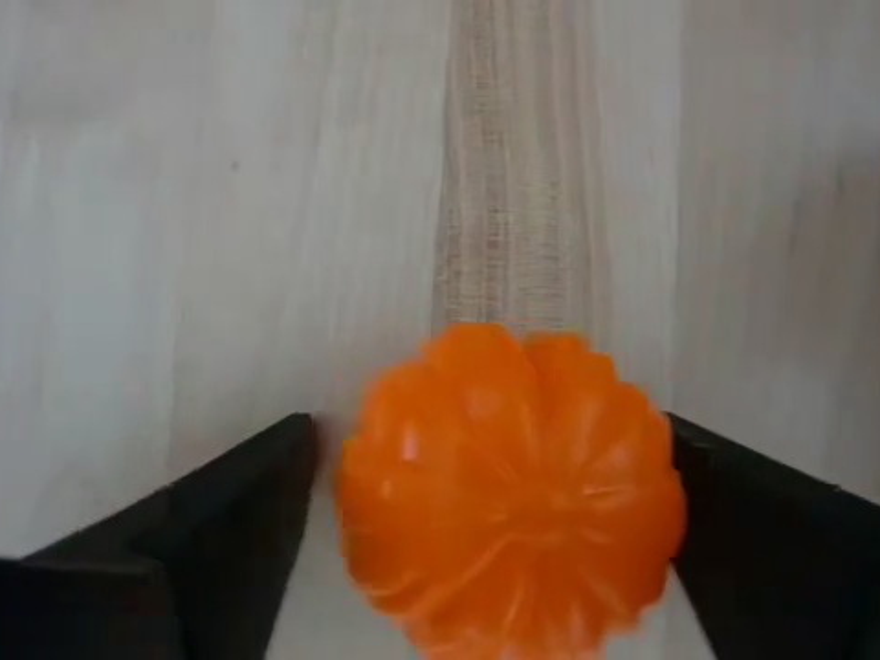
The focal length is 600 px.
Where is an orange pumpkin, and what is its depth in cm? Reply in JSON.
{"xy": [514, 514], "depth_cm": 7.3}
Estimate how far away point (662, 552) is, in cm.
7.8
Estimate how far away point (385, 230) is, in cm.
11.0
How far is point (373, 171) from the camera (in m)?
0.111
